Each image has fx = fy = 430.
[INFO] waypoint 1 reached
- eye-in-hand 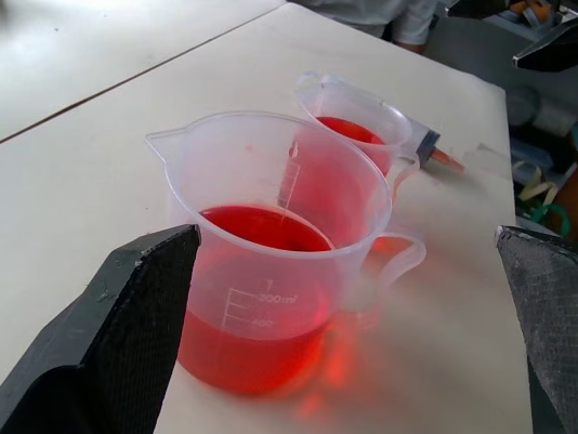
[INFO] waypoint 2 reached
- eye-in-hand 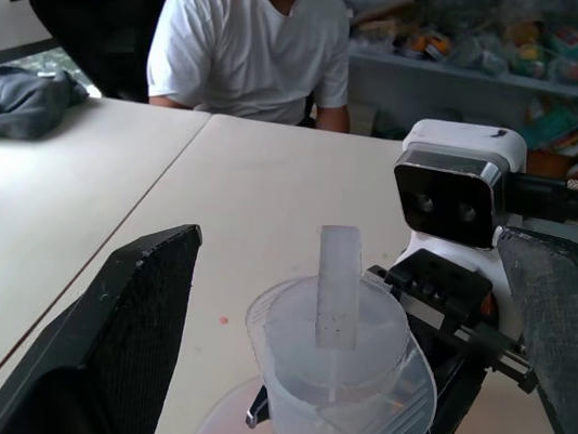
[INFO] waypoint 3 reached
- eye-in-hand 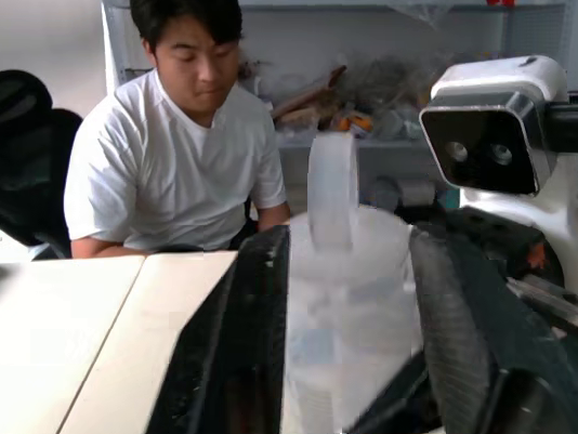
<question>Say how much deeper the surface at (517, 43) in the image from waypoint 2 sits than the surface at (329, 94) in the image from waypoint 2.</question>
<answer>It's 11.4 in deeper.</answer>
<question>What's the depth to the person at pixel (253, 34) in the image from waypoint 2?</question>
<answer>Roughly 36.0 in.</answer>
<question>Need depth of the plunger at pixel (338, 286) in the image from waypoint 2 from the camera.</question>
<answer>It's about 4.2 in away.</answer>
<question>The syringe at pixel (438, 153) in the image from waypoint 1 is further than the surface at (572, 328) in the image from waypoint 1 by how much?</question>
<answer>The syringe at pixel (438, 153) in the image from waypoint 1 is 13.3 in farther back.</answer>
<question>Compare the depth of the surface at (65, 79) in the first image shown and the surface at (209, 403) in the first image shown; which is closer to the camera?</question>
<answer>It looks like the surface at (209, 403) in the first image shown is nearer.</answer>
